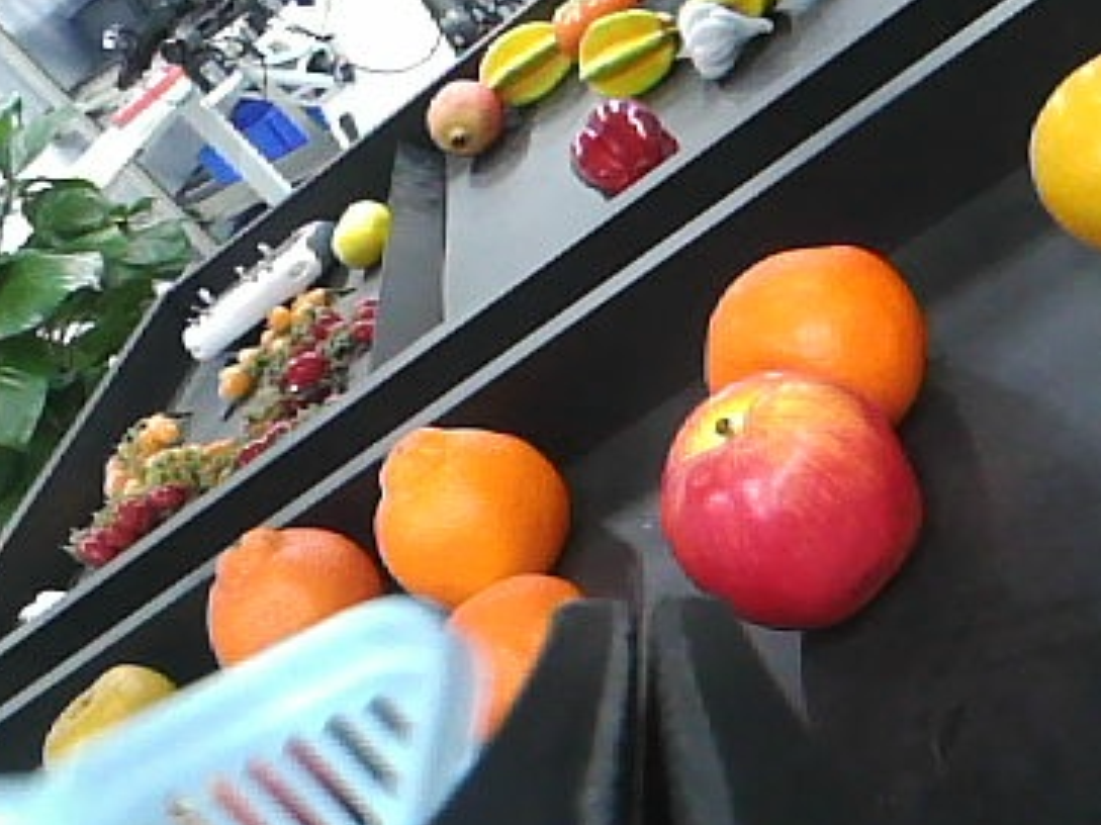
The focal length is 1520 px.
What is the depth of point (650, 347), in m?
0.81
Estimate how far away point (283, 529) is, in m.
0.87
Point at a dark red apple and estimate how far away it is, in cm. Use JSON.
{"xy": [790, 474], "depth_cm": 52.8}
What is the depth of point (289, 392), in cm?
125.3
